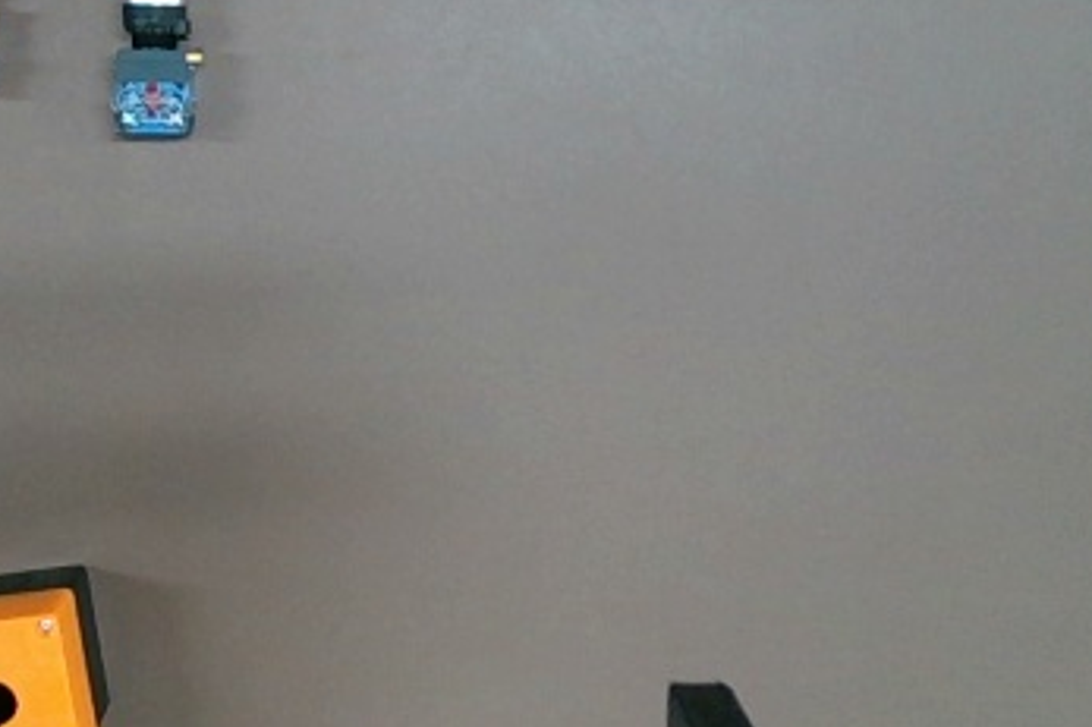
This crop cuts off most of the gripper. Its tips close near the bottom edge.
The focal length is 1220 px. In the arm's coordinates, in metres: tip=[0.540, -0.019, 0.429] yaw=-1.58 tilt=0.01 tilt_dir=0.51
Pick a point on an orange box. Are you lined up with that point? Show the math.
Orange box: at (1, 646)
Going straight down, the gripper lands at: (363, 289)
Offset right in the image ≈ -0.167 m
Offset up in the image ≈ -0.155 m
Image right, in the arm's axes = (cos(yaw), sin(yaw)) = (cos(-1.58), sin(-1.58)) = (-0.009, -1.000)
Image up, in the arm's axes = (-sin(yaw), cos(yaw)) = (1.000, -0.009)
Move = offset right * image right + offset up * image up = -0.167 * (-0.009, -1.000) + (-0.155) * (1.000, -0.009) = (-0.153, 0.168) m
New position = tip + move = (0.540, -0.019) + (-0.153, 0.168) = (0.387, 0.149) m
Distance to move = sqrt((-0.153)^2 + 0.168^2) = 0.227 m
Lined up (within 0.02 m)? 0.227 >= 0.02, so no
